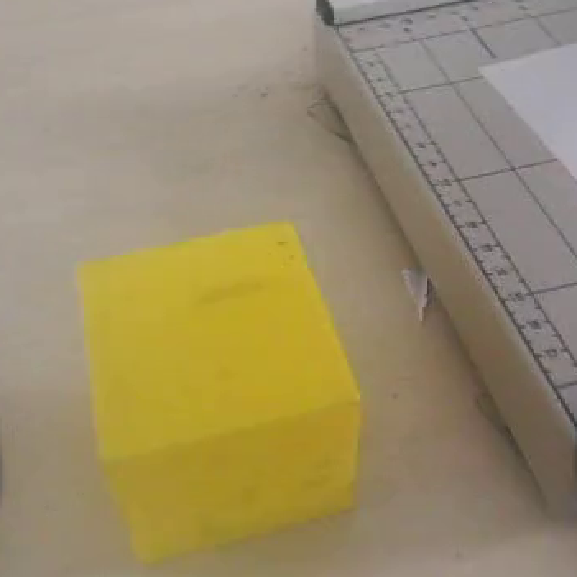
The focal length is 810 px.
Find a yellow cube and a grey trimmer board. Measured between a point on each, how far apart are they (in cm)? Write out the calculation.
Yellow cube: pixel (214, 380), depth ~ 18.7 cm
Grey trimmer board: pixel (459, 198), depth ~ 26.1 cm
Offset across the image ~ 8.6 cm
Depth offset = 26.1 - 18.7 = 7.4 cm
Distance = sqrt(offset across the image**2 + depth offset**2) = sqrt(8.6**2 + 7.4**2) = 11.3 cm
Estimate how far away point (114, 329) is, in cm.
19.8
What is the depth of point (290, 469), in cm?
19.8
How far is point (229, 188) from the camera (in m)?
0.320
